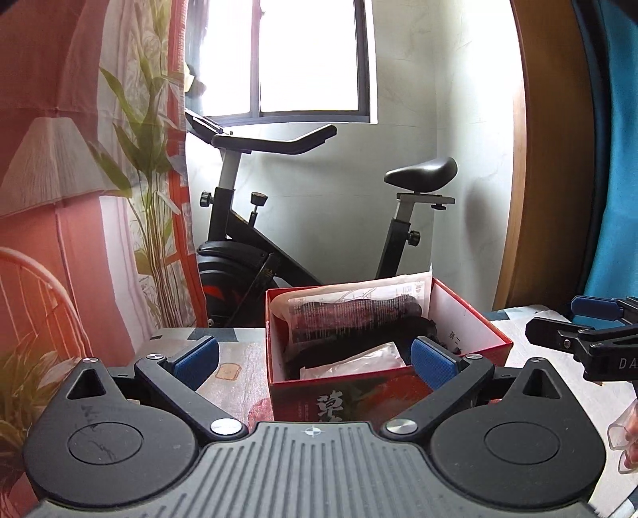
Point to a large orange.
No large orange in view
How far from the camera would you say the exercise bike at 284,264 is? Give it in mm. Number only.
978
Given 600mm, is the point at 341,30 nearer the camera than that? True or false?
False
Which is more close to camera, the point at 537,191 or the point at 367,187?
point at 537,191
